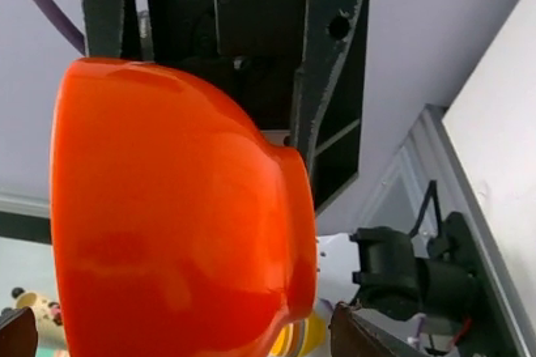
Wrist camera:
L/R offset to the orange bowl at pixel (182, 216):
right by 2 mm
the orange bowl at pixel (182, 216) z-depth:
107 mm
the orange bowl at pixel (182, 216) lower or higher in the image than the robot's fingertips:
higher
